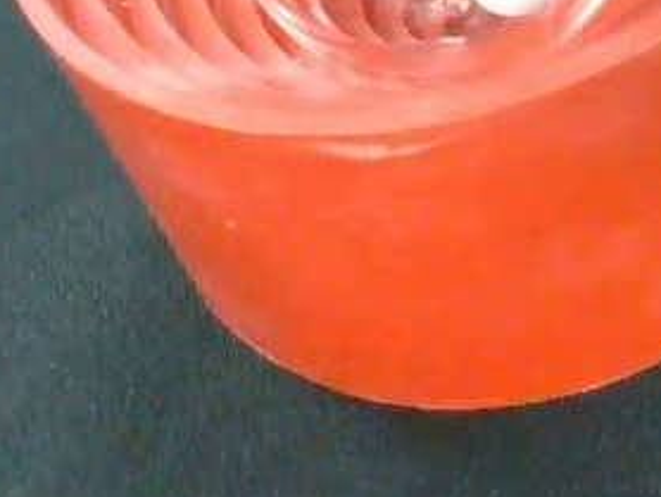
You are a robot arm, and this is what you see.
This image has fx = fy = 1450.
[INFO] estimated depth of point (360, 181) (cm): 13.5
[INFO] line length point (600, 400) to point (360, 181) (cm): 4.5
[INFO] lens-to-point (600, 400) distance (cm): 16.2
